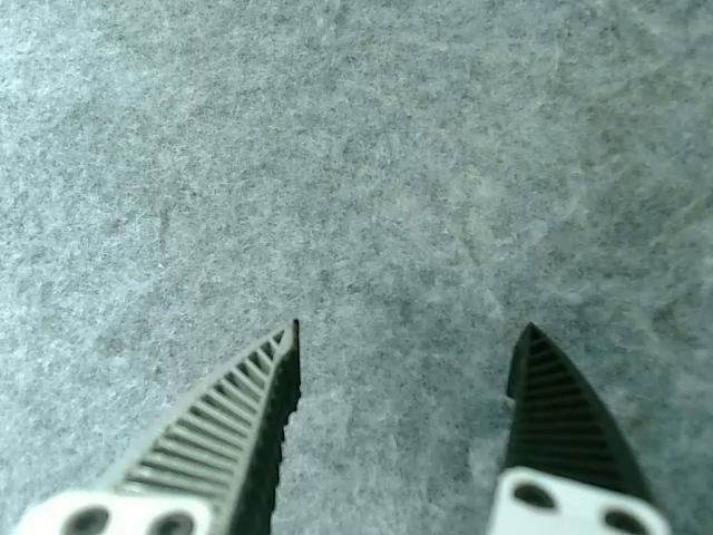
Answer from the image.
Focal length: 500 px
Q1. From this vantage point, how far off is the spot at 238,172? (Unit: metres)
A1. 0.193 metres

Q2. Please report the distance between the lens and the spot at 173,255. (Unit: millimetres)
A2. 190 millimetres

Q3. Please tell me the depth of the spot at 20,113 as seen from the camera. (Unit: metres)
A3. 0.216 metres

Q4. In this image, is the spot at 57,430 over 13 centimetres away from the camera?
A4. Yes

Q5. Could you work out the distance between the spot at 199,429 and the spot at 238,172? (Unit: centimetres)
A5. 12.2 centimetres

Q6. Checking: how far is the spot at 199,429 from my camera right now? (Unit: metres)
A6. 0.092 metres

